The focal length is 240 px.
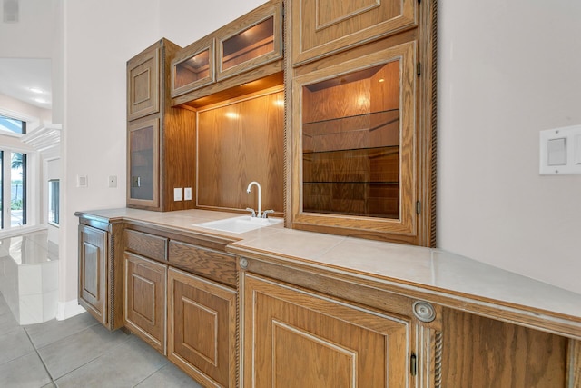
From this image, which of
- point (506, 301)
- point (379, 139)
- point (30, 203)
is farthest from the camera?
point (30, 203)

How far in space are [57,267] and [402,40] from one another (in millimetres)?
3118

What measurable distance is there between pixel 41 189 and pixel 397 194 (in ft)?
18.8

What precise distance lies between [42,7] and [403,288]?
14.5 ft

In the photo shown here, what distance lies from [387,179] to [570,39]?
65 centimetres

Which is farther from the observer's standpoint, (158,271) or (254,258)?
(158,271)

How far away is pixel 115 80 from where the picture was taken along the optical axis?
7.49ft

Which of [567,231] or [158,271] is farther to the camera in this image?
[158,271]

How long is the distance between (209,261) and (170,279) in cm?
38

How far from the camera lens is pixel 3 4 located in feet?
8.80

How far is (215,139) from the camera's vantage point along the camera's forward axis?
215 cm

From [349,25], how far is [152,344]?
2.12 meters

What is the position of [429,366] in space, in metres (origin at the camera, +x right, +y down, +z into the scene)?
(0.38, 0.47, 0.64)

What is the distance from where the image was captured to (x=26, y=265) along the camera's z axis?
213 centimetres

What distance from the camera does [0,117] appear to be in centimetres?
388

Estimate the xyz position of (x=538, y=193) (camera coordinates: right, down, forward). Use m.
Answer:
(0.67, 0.00, 0.64)

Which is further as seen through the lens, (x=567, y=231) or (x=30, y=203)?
(x=30, y=203)

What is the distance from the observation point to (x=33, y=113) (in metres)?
4.29

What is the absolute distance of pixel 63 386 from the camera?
1.37m

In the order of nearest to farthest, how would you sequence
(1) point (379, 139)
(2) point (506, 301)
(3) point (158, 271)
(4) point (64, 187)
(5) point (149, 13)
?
(2) point (506, 301) < (1) point (379, 139) < (3) point (158, 271) < (4) point (64, 187) < (5) point (149, 13)

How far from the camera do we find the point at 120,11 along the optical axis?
232 cm

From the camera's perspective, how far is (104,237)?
1738 mm

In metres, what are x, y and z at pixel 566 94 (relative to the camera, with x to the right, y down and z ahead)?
(0.67, -0.24, 0.57)
